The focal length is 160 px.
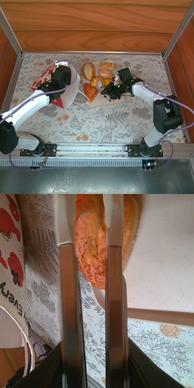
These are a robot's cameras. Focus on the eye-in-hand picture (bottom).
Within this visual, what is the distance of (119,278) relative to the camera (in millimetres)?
72

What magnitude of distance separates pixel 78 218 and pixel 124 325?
117 millimetres

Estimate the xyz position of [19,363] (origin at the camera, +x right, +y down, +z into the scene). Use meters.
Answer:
(-0.381, 0.355, 0.750)

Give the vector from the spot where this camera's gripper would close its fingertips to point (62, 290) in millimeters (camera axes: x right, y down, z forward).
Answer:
(-14, -33, -29)

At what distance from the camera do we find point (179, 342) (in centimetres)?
17.2

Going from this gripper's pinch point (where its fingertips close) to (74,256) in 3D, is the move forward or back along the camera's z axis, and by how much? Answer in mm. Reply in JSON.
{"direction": "back", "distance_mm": 29}

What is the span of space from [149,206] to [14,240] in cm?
22.7

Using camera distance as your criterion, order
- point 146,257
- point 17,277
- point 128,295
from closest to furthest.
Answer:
point 146,257, point 128,295, point 17,277

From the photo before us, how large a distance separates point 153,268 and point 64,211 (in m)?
0.116

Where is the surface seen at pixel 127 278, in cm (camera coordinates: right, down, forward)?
(3.6, -1.5, 18.8)

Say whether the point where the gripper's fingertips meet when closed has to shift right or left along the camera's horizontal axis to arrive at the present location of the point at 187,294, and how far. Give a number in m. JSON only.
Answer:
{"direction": "right", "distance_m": 0.083}

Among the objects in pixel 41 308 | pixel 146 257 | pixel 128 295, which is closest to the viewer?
pixel 146 257

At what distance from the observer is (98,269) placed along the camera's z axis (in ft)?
0.591

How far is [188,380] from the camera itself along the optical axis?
0.182 m

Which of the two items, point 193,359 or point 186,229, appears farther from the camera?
point 193,359

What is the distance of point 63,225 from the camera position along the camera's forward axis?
0.218 ft

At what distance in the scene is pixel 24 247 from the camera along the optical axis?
15.42 inches

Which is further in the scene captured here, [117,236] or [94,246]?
[94,246]

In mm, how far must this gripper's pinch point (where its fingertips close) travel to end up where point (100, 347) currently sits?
221

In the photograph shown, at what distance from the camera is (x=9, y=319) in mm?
296

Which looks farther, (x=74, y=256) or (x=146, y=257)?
(x=146, y=257)

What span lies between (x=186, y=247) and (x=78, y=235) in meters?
0.098

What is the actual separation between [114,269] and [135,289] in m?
0.119

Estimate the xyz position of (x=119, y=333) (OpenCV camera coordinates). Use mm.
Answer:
(10, 19, 70)

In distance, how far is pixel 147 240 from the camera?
0.500 ft

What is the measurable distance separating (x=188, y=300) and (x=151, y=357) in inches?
4.13

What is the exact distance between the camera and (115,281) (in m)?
0.071
